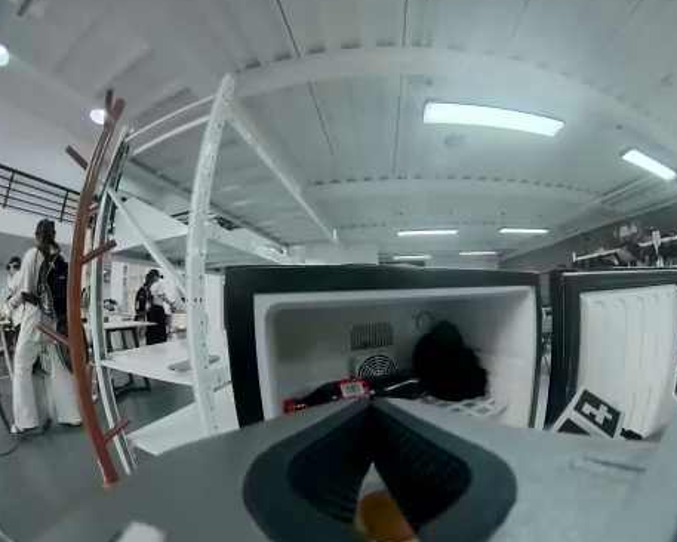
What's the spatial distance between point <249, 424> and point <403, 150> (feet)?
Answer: 9.0 feet
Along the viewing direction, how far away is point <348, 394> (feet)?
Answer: 1.0 feet
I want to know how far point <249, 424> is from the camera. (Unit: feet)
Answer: 0.5 feet
